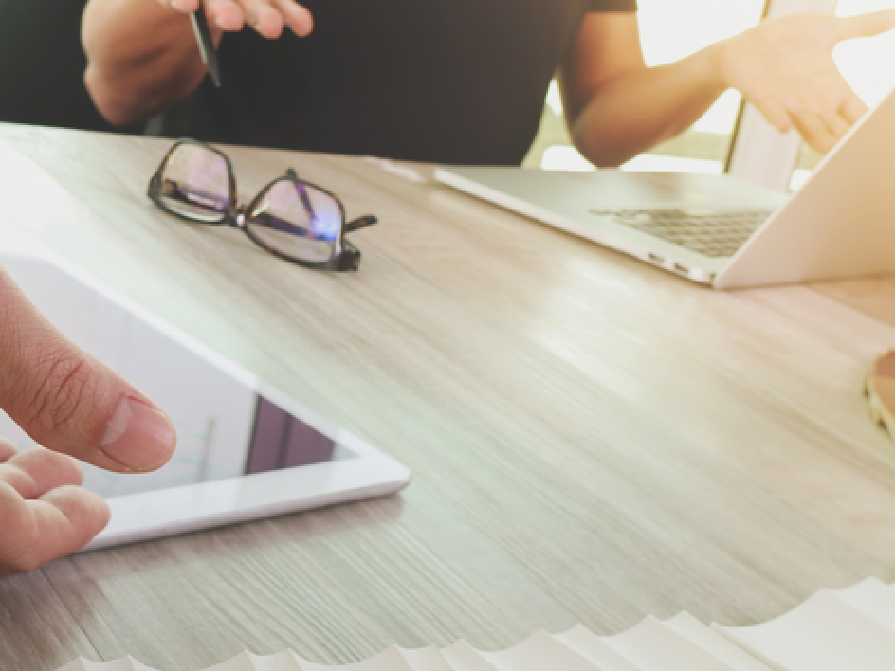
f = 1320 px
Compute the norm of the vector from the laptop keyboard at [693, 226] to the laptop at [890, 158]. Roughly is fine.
Measured in 3D, the distance from the laptop keyboard at [693, 226] to the laptop at [890, 158] is 16 cm.
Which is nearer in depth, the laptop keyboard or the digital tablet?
Of the laptop keyboard and the digital tablet, the one in front from the camera's view is the digital tablet.
